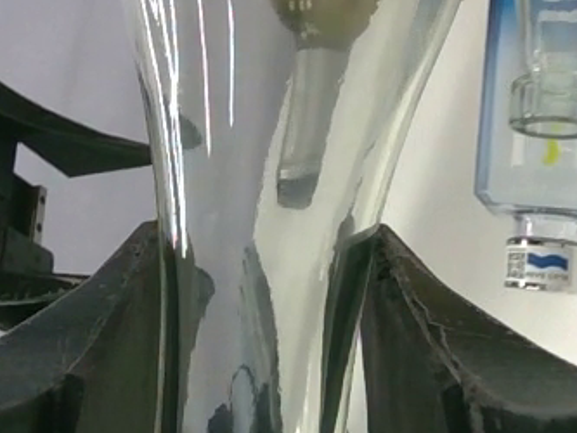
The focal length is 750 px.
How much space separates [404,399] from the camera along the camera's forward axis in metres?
0.089

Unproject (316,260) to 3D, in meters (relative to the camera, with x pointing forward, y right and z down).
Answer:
(0.127, 0.005, 0.007)

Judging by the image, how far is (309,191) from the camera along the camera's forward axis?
12.4 cm

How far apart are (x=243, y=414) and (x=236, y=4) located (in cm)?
6.6

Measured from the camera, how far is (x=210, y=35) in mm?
117

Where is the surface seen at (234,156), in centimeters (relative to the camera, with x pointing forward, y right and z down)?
(12.0, -0.9, -1.0)

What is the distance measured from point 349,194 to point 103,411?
0.063 meters

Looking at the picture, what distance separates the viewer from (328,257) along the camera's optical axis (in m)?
0.128

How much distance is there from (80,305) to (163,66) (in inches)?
1.66

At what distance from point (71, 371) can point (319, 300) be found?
0.058 meters

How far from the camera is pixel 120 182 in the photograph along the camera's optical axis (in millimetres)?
835

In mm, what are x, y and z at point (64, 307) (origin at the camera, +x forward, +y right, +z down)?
(100, -30, 12)

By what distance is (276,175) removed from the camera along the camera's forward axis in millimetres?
122

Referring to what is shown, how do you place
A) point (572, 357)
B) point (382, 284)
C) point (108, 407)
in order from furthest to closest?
point (572, 357)
point (382, 284)
point (108, 407)

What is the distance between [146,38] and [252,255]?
4.0cm

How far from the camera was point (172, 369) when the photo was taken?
0.128 metres

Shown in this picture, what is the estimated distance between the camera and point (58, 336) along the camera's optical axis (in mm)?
89

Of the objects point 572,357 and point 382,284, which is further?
point 572,357

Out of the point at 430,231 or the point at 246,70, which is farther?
the point at 430,231

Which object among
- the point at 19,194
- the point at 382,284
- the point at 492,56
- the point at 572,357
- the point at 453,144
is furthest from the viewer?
the point at 453,144

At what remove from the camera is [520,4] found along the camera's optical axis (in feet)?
1.064

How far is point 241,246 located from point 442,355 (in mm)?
47
